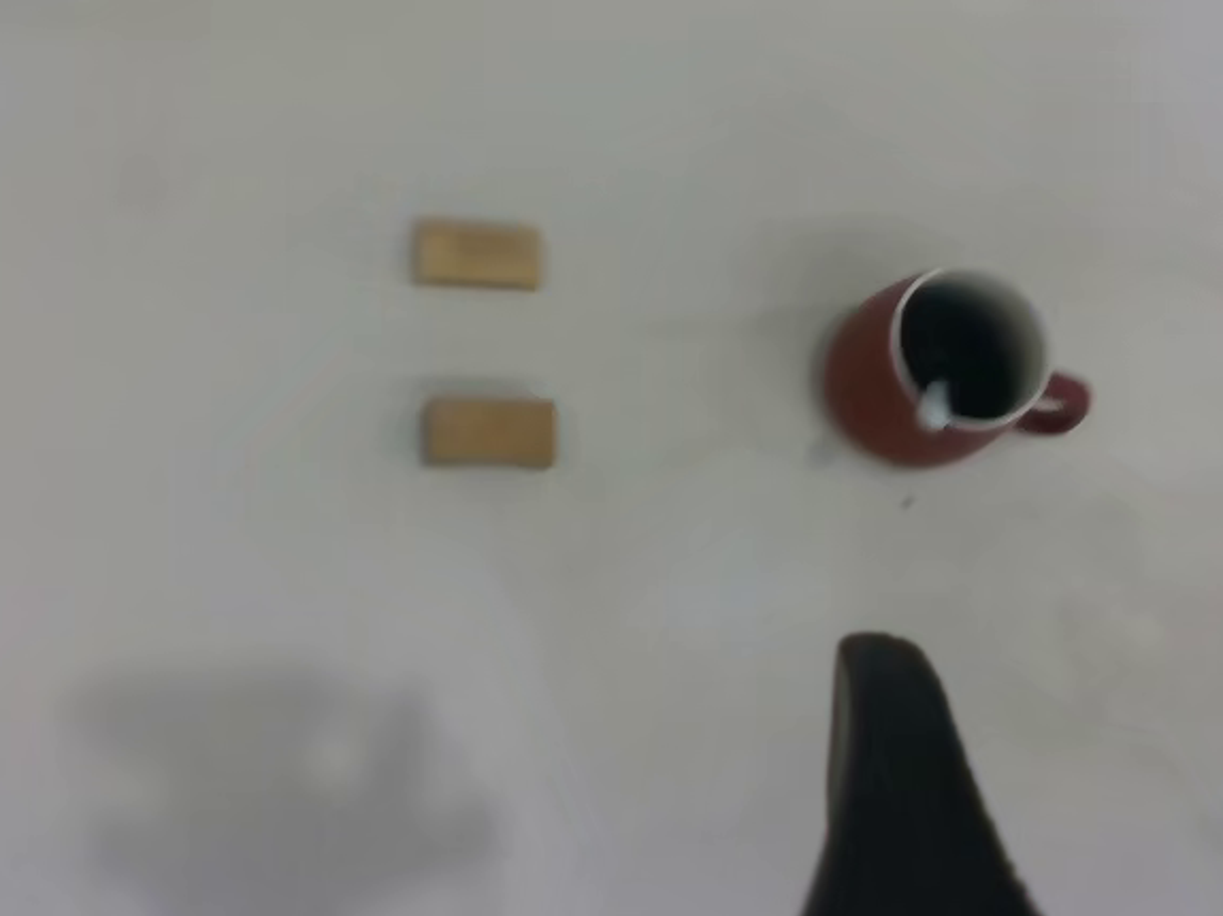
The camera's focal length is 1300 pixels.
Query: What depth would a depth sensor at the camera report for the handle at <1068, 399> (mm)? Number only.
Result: 674
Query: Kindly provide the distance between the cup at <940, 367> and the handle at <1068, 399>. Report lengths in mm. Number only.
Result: 68
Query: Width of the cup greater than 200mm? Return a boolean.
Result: False
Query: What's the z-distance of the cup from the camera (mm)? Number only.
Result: 671
